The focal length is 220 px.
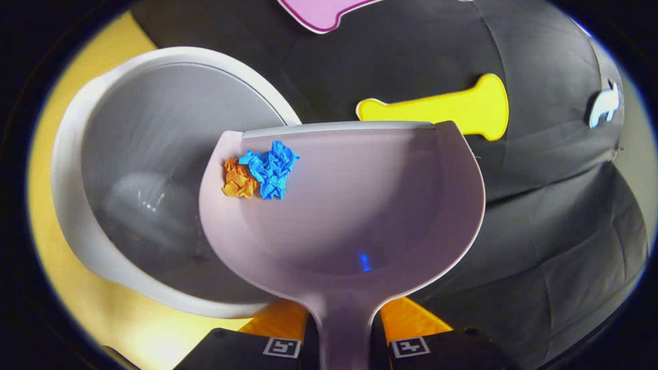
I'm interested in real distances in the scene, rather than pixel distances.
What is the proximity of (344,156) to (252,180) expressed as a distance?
0.254ft

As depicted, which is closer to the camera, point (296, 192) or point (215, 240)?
point (215, 240)

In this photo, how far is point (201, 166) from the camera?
208mm

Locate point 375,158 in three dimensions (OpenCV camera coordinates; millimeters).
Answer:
(37, -25, 168)

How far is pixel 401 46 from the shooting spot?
32.1cm

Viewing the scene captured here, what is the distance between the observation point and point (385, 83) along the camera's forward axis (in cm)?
40.0

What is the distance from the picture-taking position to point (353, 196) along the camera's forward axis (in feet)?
0.529

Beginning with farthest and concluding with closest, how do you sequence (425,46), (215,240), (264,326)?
(425,46) > (215,240) > (264,326)

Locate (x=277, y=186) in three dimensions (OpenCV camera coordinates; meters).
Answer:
(-0.041, 0.001, 0.164)

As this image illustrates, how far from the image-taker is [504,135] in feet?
1.341

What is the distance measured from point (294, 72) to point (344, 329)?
1.605ft

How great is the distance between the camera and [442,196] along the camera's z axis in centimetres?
15.2

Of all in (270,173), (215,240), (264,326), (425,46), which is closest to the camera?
(264,326)

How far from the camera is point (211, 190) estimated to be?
0.143 m

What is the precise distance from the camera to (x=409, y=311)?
9.0 cm

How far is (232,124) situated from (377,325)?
0.226 m

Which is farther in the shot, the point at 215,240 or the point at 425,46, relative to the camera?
the point at 425,46

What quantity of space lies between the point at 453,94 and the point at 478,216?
0.407m

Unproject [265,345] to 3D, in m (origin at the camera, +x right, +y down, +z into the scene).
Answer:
(-0.028, 0.074, 0.061)

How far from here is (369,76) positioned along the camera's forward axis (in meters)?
0.394

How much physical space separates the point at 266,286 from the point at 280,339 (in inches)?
1.77

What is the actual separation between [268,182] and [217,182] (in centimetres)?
4.2

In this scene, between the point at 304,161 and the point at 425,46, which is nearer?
the point at 304,161
